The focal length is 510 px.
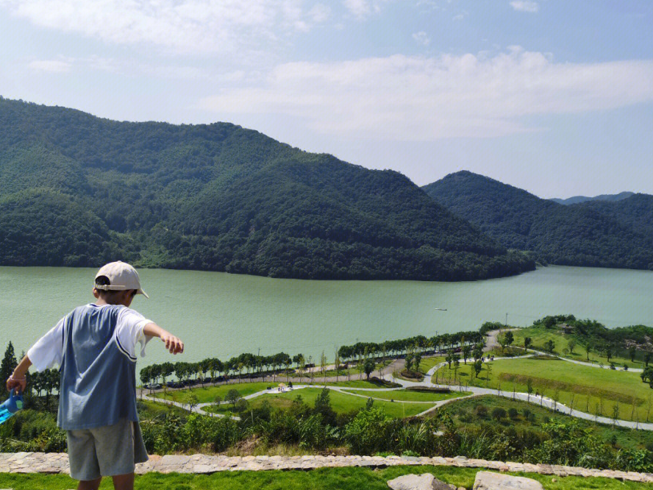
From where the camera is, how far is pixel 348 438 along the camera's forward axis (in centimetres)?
897

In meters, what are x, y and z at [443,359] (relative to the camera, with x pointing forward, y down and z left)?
(52.79, 11.86, -12.05)

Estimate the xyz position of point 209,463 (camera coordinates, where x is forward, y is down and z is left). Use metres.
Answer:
(7.10, 3.04, 1.61)

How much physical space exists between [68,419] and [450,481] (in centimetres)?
553

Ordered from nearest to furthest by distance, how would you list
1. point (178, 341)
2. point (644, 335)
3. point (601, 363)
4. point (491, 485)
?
point (178, 341)
point (491, 485)
point (601, 363)
point (644, 335)

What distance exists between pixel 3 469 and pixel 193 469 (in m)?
2.62

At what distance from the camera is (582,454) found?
33.6 feet

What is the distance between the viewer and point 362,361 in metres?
48.3

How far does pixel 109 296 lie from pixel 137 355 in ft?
1.51

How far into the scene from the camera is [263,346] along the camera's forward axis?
4912cm

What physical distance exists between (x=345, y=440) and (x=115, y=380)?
684 cm

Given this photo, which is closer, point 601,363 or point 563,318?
point 601,363

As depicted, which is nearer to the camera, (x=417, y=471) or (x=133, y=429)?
(x=133, y=429)

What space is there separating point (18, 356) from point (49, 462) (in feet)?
117

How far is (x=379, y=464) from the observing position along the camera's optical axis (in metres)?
7.29

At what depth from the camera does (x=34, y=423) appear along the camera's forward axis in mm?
21574

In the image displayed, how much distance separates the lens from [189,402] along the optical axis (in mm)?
35233

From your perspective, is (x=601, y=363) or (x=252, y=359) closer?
(x=252, y=359)

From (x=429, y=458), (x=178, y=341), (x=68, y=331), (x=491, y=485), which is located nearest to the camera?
(x=178, y=341)

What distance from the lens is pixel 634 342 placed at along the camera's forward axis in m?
61.8

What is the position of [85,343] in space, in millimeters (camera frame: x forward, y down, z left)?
(2878, 552, 1349)

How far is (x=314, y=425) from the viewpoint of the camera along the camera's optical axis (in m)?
9.13

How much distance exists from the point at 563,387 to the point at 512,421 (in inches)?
517
